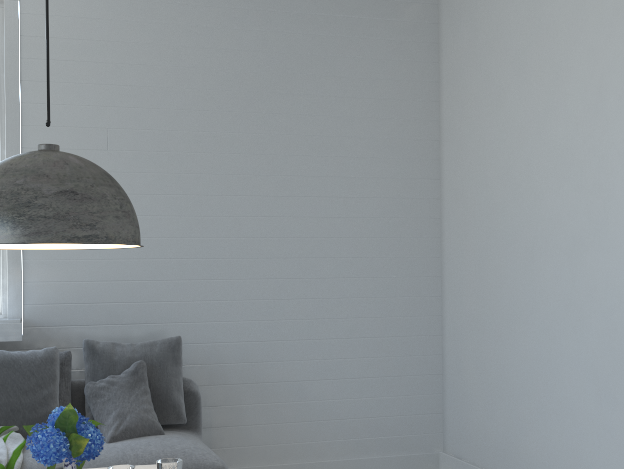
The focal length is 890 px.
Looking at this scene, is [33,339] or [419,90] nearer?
[33,339]

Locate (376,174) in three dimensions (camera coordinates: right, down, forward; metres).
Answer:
(0.48, -0.44, 6.62)

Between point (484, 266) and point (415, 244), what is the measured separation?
0.73m

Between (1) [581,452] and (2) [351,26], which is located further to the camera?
(2) [351,26]

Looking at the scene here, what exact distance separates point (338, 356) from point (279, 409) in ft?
1.92

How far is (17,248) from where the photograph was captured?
307 cm

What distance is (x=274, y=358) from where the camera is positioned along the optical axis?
6.31m

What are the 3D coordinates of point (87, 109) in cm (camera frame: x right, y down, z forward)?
(-152, -84, 600)

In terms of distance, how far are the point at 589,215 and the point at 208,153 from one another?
8.68ft

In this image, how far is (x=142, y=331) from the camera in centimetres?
604

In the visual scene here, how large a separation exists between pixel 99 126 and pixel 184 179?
67 cm

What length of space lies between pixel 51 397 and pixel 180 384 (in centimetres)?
82

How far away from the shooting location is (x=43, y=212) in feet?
8.47

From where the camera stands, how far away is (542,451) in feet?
17.7

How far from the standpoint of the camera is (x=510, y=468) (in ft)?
18.9

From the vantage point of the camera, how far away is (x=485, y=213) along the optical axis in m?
6.11

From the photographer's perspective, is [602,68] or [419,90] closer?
[602,68]

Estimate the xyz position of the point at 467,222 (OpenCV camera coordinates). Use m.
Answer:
(1.11, -0.08, 6.35)

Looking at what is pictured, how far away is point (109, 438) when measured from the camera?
16.5 feet

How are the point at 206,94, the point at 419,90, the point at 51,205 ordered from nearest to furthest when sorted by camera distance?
the point at 51,205 < the point at 206,94 < the point at 419,90

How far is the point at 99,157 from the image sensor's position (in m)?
6.01

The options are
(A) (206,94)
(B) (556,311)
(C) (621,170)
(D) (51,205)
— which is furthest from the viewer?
(A) (206,94)

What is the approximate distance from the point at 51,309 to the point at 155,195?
1040 millimetres
